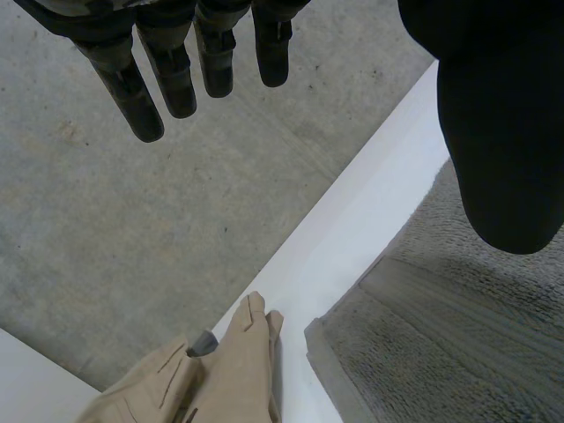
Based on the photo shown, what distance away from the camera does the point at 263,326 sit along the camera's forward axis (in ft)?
1.12

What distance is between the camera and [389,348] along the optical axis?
0.696ft

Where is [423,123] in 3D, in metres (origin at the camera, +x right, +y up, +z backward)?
(0.195, 0.126, -0.478)

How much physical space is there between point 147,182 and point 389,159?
1.332ft

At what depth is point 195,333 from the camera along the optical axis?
64.0 cm

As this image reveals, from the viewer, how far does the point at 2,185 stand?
1.844 ft

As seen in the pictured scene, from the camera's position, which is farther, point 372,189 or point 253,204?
point 253,204

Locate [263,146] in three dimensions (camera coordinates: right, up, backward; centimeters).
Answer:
(-3.5, 12.6, -64.4)

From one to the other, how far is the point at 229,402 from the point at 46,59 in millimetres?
608

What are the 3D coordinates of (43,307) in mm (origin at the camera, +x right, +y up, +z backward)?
(-409, -159, -586)

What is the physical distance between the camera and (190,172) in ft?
2.04

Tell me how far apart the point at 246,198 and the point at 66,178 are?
0.31 metres

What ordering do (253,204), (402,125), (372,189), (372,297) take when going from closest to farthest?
(372,297), (372,189), (402,125), (253,204)

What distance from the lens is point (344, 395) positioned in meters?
0.23

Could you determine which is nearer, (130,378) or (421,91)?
(130,378)

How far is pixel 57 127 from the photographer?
0.57 m

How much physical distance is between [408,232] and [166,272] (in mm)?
460

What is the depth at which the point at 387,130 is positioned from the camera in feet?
2.02

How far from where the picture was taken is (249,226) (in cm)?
64.8

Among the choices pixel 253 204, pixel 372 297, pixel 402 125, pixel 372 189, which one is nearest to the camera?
pixel 372 297

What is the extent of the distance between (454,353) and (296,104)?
1.802ft

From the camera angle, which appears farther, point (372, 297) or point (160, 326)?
point (160, 326)

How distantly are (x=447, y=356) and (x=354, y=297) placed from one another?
0.397 feet
